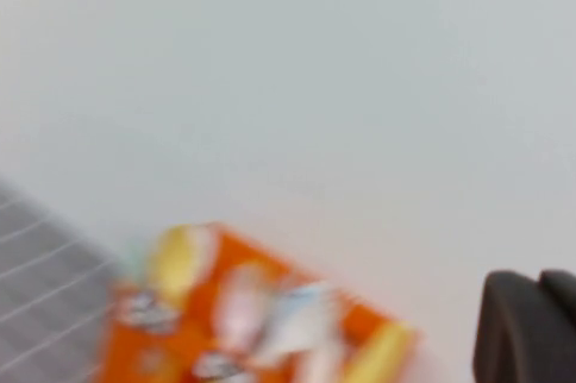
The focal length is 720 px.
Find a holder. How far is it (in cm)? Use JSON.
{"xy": [143, 365], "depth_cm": 54.6}
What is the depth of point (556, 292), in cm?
10.5
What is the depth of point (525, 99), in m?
0.551
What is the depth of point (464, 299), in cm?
60.8
